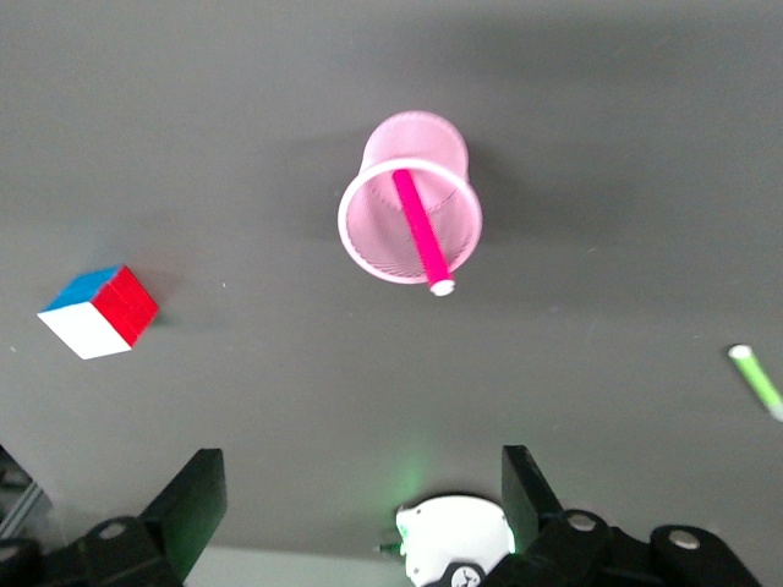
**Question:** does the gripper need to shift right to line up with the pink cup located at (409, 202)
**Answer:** Yes.

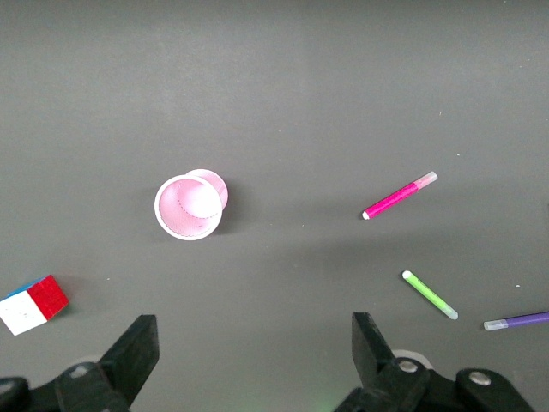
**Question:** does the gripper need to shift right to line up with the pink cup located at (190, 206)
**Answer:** No.

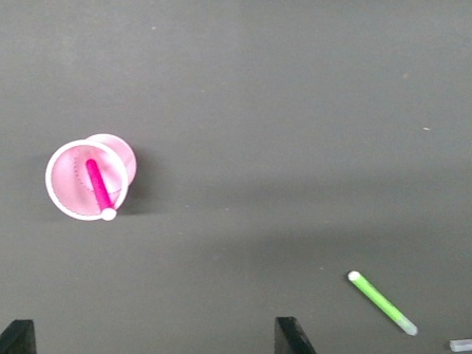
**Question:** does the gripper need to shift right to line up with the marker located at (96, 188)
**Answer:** No.

